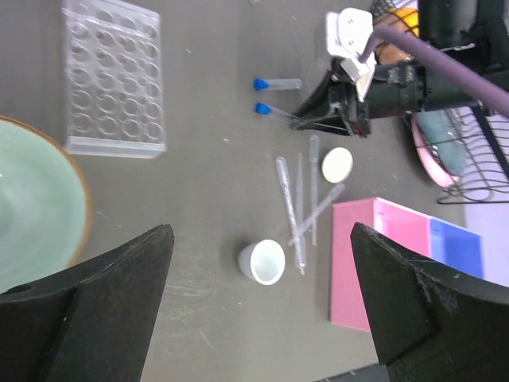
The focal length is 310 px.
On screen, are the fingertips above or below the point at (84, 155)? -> below
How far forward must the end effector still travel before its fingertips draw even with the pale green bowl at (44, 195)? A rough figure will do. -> 6 cm
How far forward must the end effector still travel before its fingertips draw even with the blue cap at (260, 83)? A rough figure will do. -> 27 cm
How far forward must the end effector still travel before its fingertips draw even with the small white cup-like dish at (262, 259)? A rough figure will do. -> 9 cm
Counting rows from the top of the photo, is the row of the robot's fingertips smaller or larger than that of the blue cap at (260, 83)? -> larger
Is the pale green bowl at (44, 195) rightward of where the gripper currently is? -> no
